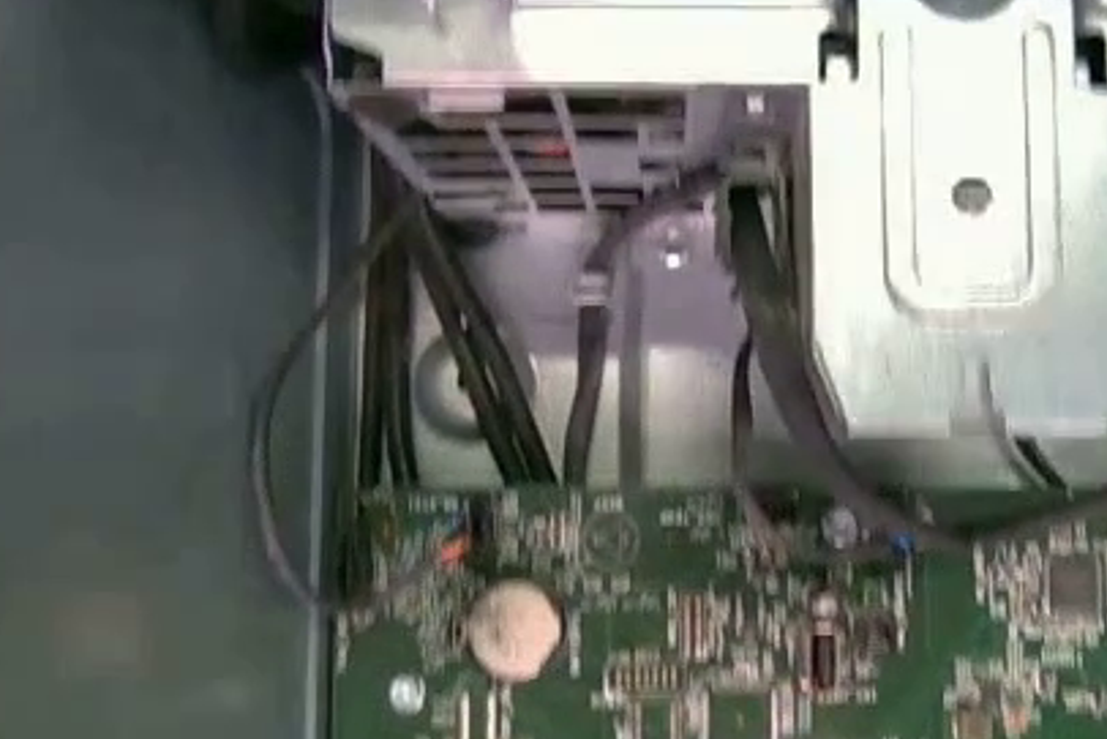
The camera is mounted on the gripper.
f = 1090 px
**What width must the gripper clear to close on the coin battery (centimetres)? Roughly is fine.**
approximately 2cm

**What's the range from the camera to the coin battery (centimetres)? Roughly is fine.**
approximately 23cm

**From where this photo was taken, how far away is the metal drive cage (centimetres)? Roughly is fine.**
approximately 16cm

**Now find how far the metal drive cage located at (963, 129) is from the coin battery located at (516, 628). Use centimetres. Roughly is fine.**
approximately 14cm

